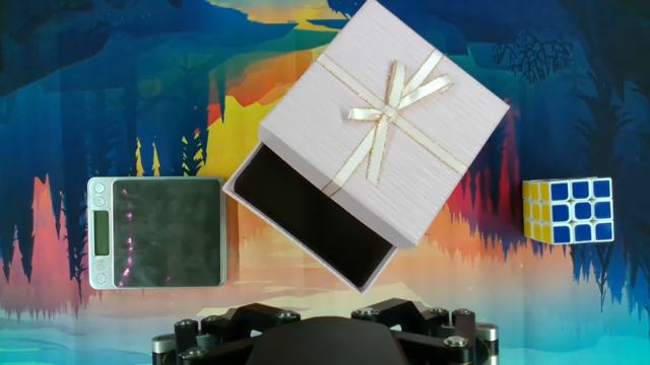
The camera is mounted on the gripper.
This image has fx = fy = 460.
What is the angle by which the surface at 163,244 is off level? 1 deg.
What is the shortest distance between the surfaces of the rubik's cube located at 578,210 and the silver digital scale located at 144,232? 282 mm.
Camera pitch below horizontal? 90 deg.
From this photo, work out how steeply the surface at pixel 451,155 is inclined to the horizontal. 21 deg.
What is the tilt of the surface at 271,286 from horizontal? 0 deg.
